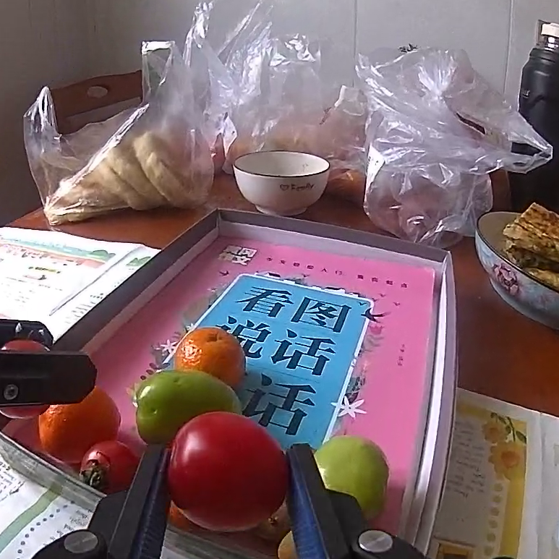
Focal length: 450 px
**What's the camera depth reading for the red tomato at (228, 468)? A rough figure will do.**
~4 inches

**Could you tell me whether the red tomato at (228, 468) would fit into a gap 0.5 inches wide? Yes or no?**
No

